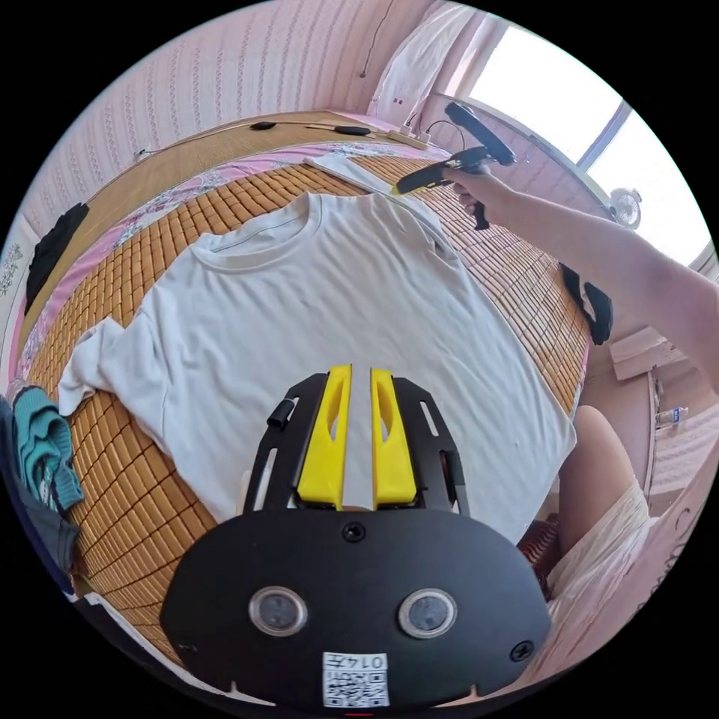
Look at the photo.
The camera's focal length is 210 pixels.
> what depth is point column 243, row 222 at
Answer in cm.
29.0 centimeters
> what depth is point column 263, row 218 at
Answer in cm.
28.8 centimeters
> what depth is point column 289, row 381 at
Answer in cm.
23.0 centimeters
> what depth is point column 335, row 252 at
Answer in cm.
30.2 centimeters
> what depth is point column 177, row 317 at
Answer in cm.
21.6 centimeters
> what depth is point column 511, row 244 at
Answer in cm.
47.2 centimeters
